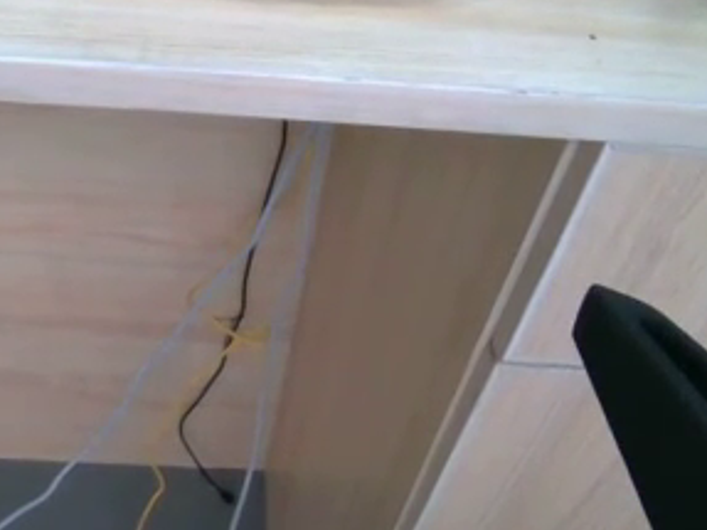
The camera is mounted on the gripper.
Input: i need the depth for the spot at 698,523
Report lengths in cm. Leave out the unit.
Output: 10.9
Input: Estimate the distance between the camera and the spot at 304,267. Report lengths in cm. Leave out the unit.
Output: 98.2
Input: the depth at the spot at 208,346 (cm)? Leave out the unit.
Output: 107.6
Input: depth from camera for the spot at 257,218
Report lengths in cm. Leave out the unit.
Output: 95.0
Input: Does the camera see the spot at 151,513 from a shorter distance than the spot at 560,437? Answer yes or no.
Output: no
Input: Distance of the spot at 530,265 from the lens (cm)? Leave out the unit.
Output: 42.1
Input: Can you measure the spot at 257,218 to the spot at 304,267 (cm)? Leave out the unit.
Output: 8.4
Input: I need the actual distance from the spot at 530,265 to the spot at 698,523, not the on-screen one. Report lengths in cm. Leave out the unit.
Output: 31.6
